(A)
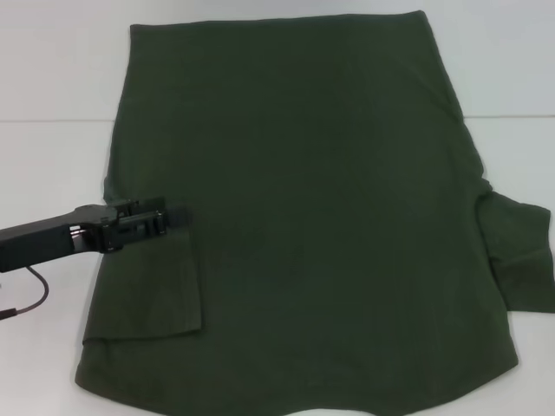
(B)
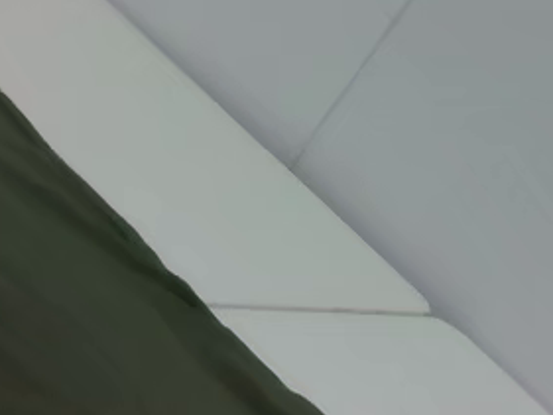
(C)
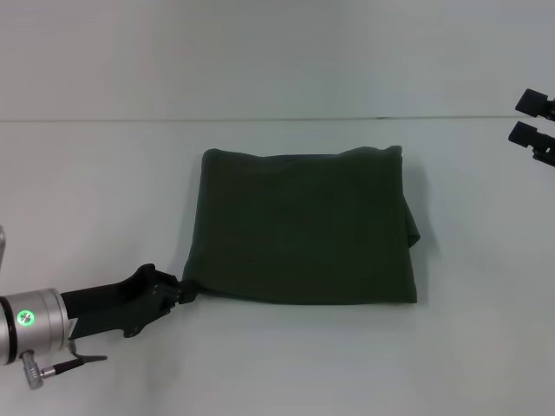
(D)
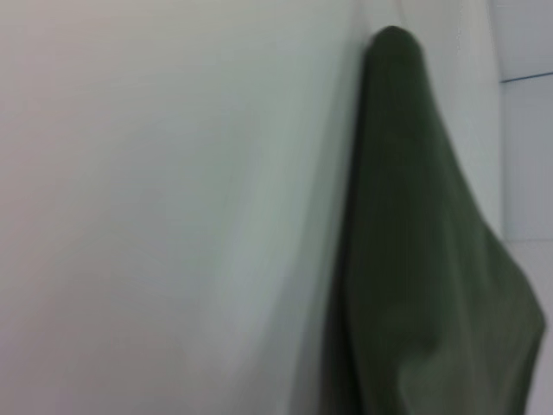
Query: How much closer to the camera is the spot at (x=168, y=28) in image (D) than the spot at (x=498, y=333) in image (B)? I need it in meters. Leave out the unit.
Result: 0.825
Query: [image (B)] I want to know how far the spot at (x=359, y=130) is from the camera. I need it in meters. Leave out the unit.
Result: 1.052
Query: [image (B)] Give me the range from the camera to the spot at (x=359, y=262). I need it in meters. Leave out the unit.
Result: 0.962
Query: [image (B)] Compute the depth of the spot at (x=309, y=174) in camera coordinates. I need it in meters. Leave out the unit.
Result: 1.074
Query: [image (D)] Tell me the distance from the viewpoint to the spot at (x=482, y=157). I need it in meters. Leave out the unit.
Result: 0.771
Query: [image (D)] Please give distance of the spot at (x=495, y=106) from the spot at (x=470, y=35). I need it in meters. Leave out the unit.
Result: 0.317
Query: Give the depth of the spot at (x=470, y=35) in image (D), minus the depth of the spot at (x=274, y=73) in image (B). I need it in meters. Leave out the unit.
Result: -0.372
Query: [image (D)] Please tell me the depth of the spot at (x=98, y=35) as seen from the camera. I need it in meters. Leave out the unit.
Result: 0.127
